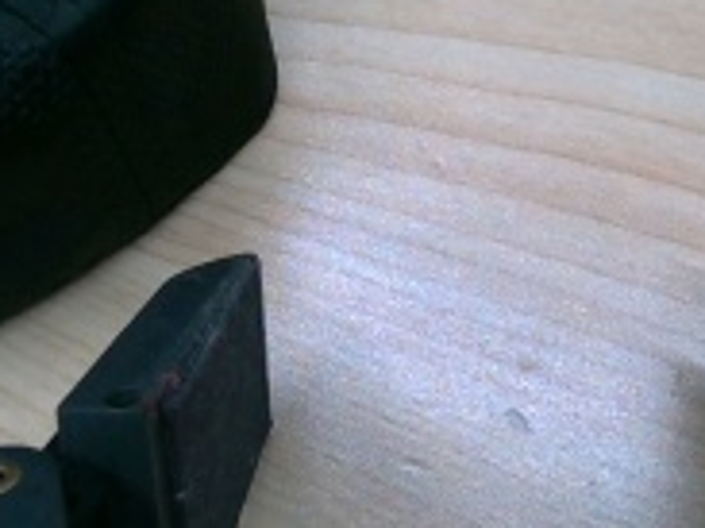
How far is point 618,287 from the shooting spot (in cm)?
11.2

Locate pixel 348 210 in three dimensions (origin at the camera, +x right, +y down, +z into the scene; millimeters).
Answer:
(0, -8, 122)

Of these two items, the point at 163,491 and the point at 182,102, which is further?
the point at 182,102

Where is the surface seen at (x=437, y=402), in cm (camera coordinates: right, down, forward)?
(1.1, 1.8, 10.6)

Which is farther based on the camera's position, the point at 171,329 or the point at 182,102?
the point at 182,102

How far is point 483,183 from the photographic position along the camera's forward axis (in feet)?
0.401

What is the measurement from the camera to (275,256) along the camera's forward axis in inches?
4.68

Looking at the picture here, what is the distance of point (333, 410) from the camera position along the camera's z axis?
4.20 inches

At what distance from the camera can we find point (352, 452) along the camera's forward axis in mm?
103

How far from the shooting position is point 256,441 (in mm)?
98

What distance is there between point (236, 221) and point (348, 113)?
25mm

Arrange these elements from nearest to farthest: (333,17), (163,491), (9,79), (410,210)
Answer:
(163,491) → (9,79) → (410,210) → (333,17)

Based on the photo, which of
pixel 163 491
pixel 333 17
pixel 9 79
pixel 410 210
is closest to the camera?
pixel 163 491

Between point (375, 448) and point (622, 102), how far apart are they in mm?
67

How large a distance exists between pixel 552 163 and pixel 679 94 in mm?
25

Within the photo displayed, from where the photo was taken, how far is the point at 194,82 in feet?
0.369

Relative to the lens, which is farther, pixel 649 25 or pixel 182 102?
pixel 649 25

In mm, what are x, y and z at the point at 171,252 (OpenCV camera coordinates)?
(-25, -2, 121)

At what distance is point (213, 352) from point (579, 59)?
0.086 meters

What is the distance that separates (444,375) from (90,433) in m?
0.053

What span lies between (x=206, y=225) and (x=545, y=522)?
62 millimetres

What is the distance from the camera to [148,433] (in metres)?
0.064

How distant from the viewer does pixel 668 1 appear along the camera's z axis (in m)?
0.138
